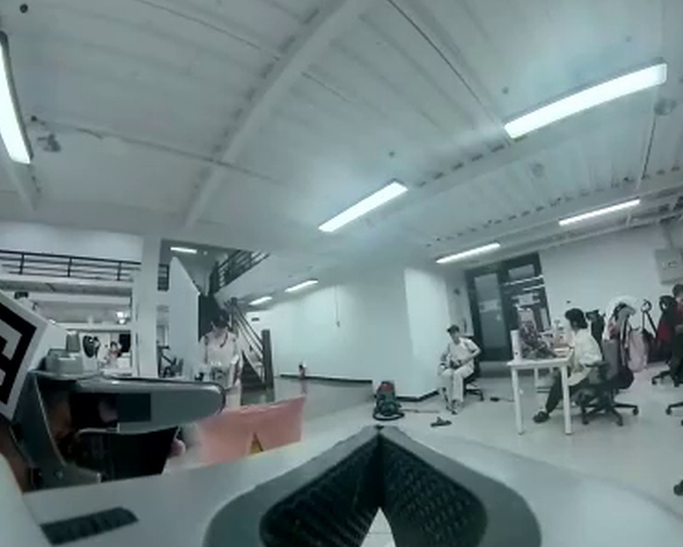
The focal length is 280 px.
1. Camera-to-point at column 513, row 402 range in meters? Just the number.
3.18
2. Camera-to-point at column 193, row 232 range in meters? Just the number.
3.59
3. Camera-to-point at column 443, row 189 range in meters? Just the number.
2.86
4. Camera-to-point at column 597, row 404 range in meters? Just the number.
2.02
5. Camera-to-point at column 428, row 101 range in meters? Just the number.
1.93
